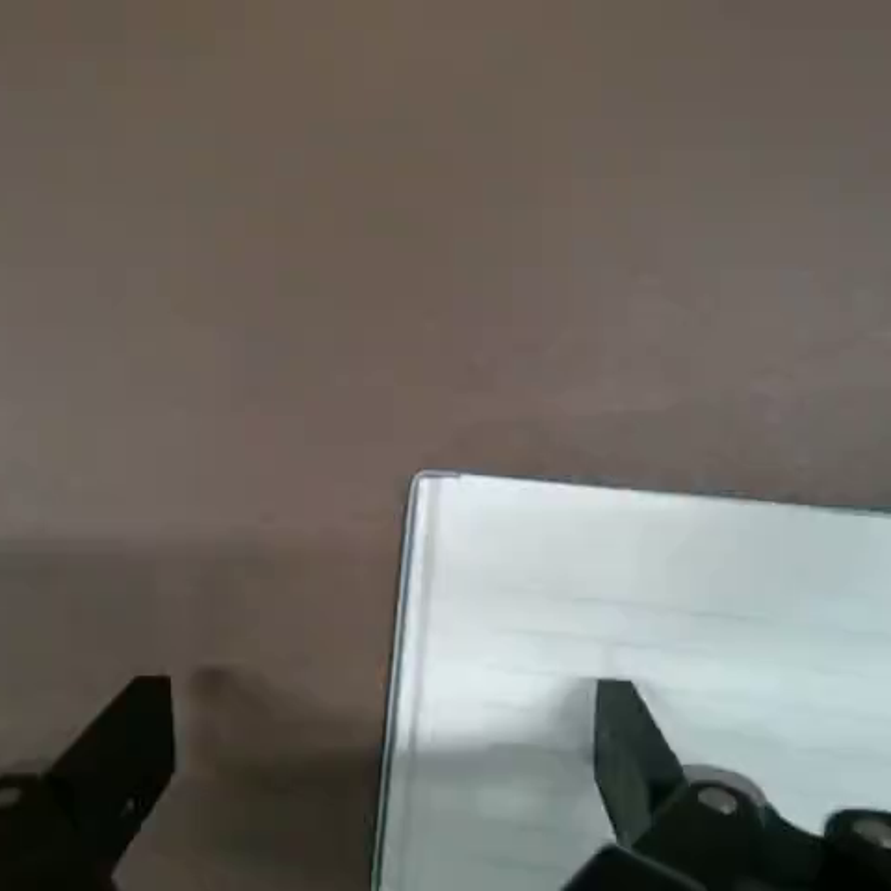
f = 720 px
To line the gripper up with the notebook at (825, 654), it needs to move 9.0cm right.
